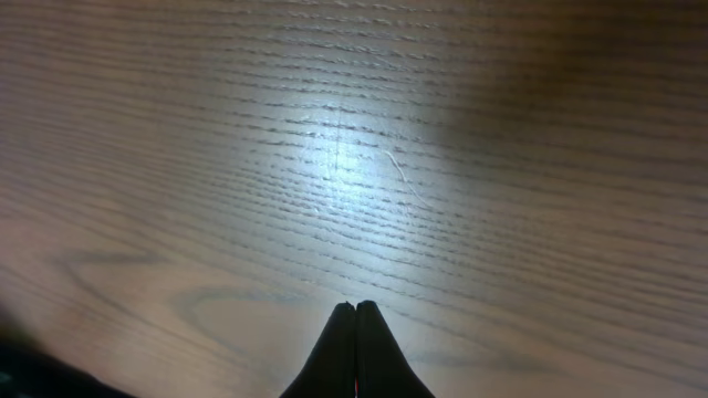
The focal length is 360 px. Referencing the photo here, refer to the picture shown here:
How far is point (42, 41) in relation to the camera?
0.474 ft

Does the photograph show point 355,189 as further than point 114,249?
No

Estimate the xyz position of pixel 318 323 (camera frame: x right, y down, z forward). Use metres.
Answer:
(-0.017, 0.064, 0.183)

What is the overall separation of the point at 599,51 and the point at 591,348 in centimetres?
11.1

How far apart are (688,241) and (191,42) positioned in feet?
0.558

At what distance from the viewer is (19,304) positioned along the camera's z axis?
0.987ft

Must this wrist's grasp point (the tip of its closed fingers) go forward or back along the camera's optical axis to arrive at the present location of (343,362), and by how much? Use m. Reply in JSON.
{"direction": "back", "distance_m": 0.031}

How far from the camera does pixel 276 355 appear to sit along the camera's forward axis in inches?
8.34

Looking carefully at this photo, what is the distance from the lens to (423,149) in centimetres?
11.7

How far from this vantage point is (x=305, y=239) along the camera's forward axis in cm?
15.5

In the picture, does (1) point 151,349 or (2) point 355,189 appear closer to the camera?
(2) point 355,189

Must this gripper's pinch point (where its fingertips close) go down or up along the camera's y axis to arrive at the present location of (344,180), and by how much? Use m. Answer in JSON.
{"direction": "up", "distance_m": 0.041}

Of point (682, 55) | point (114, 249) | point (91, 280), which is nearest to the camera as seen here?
point (682, 55)

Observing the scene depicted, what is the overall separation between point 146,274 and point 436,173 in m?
0.184

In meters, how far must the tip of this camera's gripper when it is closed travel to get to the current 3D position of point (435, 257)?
0.056

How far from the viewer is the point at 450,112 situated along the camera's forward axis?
10.9 centimetres

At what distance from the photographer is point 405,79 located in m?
0.108

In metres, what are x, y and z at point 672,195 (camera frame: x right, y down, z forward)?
(0.091, -0.001, 0.101)

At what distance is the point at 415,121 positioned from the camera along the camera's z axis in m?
0.113

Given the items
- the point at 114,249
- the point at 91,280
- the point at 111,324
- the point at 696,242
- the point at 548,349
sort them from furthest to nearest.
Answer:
the point at 111,324, the point at 91,280, the point at 114,249, the point at 548,349, the point at 696,242

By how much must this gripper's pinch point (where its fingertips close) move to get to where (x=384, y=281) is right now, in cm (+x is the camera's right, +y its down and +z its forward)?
(1.5, 0.1, 5.8)

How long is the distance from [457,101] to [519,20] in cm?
2.5

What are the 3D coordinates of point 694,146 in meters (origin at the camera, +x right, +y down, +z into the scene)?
(0.090, -0.013, 0.093)

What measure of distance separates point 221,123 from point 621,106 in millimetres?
129

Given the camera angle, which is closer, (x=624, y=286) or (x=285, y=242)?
(x=624, y=286)

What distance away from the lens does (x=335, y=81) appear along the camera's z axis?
0.377 feet

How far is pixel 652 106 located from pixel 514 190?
4.0 centimetres
